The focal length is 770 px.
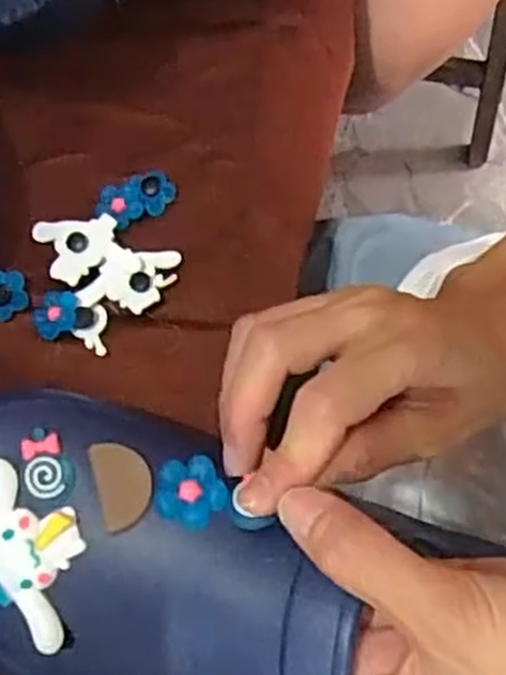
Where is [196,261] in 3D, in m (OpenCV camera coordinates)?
(-0.029, -0.039, 0.389)

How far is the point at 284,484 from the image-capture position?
0.834 feet

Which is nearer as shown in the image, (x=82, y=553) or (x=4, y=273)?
(x=82, y=553)

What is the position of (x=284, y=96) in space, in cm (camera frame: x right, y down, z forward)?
(1.9, -14.3, 44.9)

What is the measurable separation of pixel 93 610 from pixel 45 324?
0.150m

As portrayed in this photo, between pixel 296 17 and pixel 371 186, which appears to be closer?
pixel 296 17

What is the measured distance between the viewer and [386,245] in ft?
1.750

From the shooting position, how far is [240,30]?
446 mm

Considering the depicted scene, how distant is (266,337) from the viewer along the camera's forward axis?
0.861 feet

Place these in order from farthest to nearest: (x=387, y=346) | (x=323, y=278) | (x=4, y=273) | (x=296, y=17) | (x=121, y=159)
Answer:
(x=323, y=278) → (x=296, y=17) → (x=121, y=159) → (x=4, y=273) → (x=387, y=346)

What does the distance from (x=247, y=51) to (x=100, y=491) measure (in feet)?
0.951

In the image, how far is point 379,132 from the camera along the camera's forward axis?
1.159 meters

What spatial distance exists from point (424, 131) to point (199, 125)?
82.3cm

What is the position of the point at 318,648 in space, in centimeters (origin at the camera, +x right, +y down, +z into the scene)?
(2.0, 9.5, 25.1)

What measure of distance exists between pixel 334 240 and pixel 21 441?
309 mm

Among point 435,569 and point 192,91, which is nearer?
point 435,569

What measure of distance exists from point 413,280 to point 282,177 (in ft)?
0.398

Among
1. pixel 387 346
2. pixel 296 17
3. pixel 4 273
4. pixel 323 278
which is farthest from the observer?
pixel 323 278

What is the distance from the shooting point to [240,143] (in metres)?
0.426

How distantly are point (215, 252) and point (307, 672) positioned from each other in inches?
8.10

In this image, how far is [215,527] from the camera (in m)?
0.263

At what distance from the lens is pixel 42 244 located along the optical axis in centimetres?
39.3

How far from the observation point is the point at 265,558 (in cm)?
25.8
